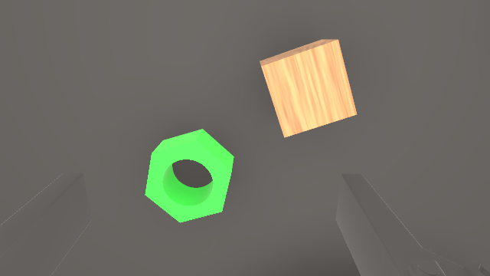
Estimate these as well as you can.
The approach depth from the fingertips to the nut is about three centimetres.
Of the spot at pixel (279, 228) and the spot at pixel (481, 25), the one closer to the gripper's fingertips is the spot at pixel (279, 228).
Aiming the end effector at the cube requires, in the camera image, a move up.
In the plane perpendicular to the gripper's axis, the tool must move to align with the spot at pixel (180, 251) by three centimetres to the left and six centimetres down.
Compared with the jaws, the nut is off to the left.
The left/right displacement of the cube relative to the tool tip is four centimetres to the right.
